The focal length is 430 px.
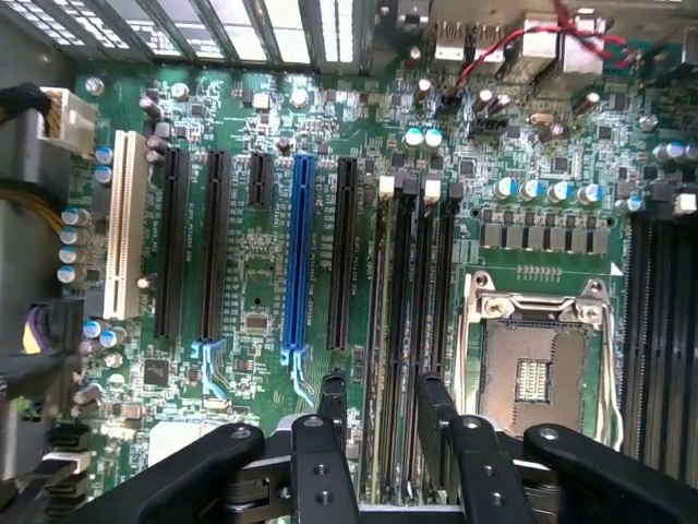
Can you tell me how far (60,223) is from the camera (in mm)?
204

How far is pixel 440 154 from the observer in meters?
0.207

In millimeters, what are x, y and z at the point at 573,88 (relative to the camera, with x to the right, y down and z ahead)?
(104, -82, 197)

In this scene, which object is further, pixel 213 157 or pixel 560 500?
pixel 213 157

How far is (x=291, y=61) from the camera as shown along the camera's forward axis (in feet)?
0.659

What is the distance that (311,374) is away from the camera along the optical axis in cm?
20.8

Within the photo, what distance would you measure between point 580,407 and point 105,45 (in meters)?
0.279

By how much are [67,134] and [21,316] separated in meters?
0.084

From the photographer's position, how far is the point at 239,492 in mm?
91

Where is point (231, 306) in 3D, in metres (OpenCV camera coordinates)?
(-0.056, 0.019, 0.208)

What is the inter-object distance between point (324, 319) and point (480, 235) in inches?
3.37

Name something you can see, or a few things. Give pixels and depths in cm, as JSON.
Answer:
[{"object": "CPU socket", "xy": [534, 360], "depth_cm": 20.5}, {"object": "ram", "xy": [384, 306], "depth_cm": 20.6}]

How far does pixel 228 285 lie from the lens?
208 mm

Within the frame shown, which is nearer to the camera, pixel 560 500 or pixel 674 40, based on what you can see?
pixel 560 500

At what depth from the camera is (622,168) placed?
20.7 centimetres

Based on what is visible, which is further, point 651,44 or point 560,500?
point 651,44

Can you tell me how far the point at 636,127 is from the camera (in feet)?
0.682

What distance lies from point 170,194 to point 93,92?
0.215ft
